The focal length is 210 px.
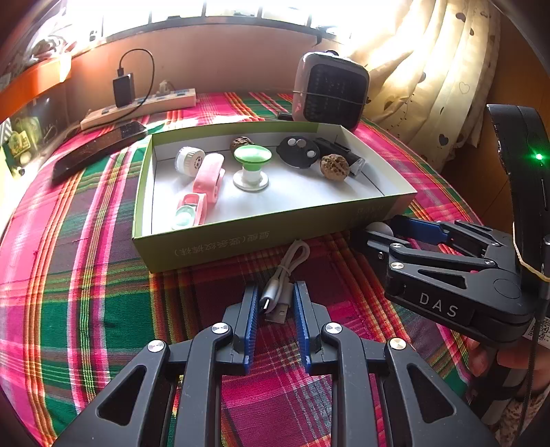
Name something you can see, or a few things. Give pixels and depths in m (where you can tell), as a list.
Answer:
- white power strip (166, 104): 0.309 m
- white cable (275, 299)

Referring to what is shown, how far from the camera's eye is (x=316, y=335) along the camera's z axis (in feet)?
0.247

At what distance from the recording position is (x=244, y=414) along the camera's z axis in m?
0.080

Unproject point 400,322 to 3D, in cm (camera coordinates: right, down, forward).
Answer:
(9.2, 6.5, 12.5)

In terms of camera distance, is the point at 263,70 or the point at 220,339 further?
the point at 263,70

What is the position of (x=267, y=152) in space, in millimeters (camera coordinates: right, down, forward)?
(-6, -71, 177)

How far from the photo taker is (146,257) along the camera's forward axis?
0.106 meters

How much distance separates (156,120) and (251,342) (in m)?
0.366

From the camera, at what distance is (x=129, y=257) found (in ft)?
0.416

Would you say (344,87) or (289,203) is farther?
(344,87)

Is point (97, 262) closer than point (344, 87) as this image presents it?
Yes

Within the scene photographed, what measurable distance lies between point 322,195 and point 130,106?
38.8cm

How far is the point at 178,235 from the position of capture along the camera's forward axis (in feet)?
0.340

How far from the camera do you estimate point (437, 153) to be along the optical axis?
2.113 feet

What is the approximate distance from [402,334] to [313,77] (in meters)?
0.322

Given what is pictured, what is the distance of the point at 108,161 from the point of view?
19.6 cm

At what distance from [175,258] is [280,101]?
17.30 inches

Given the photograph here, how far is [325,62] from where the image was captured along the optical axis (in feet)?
0.733
